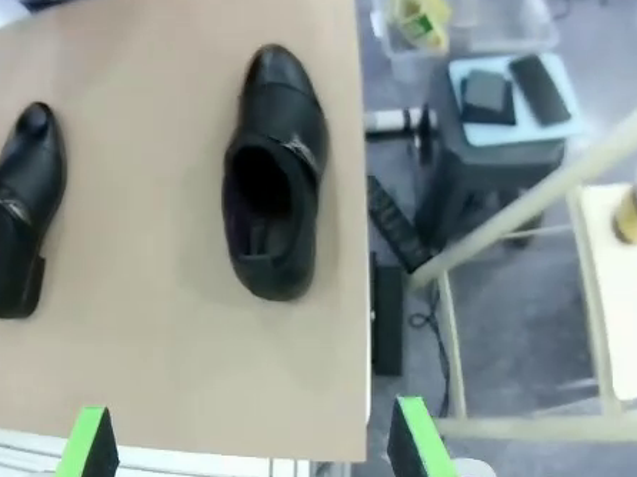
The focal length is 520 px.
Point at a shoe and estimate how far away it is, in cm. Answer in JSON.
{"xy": [277, 152], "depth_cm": 42.5}
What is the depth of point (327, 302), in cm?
48.0
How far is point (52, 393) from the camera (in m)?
0.54
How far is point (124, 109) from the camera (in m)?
0.59
